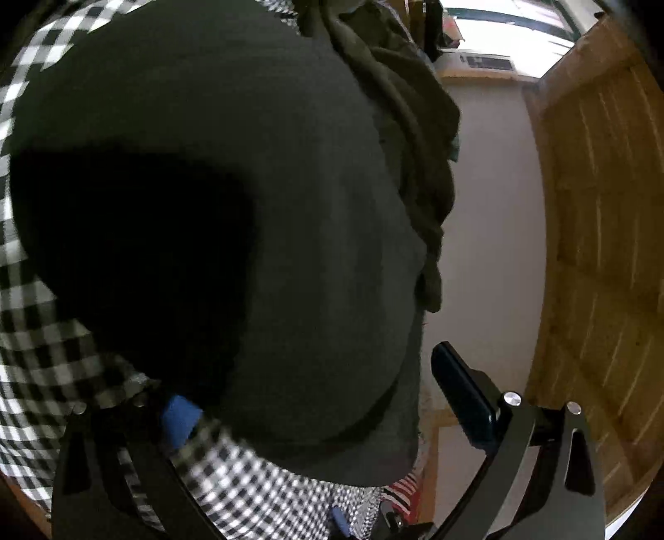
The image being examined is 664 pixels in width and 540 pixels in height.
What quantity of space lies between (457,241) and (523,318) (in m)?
0.677

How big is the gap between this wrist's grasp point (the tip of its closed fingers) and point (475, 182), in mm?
1451

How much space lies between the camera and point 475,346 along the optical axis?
1.406 m

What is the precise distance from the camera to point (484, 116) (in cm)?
104.8

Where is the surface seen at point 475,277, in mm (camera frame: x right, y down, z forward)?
(860, 6, 1341)

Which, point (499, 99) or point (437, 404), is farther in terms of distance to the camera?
point (437, 404)

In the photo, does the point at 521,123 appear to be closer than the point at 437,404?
Yes

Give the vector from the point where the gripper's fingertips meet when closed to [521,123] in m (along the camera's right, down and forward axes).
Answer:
(1.124, -0.933, 0.848)

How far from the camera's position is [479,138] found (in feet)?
3.624

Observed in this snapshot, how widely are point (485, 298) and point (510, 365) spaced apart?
0.546 metres

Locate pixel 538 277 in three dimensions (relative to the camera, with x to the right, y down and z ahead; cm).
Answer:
(128.1, 0.9, 118.5)

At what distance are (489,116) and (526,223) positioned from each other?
66.1 cm

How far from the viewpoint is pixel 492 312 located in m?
1.332

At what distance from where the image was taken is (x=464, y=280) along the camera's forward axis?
137.2cm

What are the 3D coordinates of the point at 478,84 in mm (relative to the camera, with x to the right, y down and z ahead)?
(866, -1120, 982)

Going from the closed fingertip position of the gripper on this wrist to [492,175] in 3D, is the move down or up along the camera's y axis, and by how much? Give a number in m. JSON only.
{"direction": "up", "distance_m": 0.601}

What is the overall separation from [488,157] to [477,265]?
0.641 meters

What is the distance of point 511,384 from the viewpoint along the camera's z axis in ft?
4.442

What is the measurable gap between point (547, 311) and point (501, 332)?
33.8 centimetres

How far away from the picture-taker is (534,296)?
1.213m

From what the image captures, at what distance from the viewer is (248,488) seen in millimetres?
187

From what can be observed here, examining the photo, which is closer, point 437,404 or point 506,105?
point 506,105

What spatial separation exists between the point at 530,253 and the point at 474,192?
51.7 cm

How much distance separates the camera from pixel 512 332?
1.299 metres
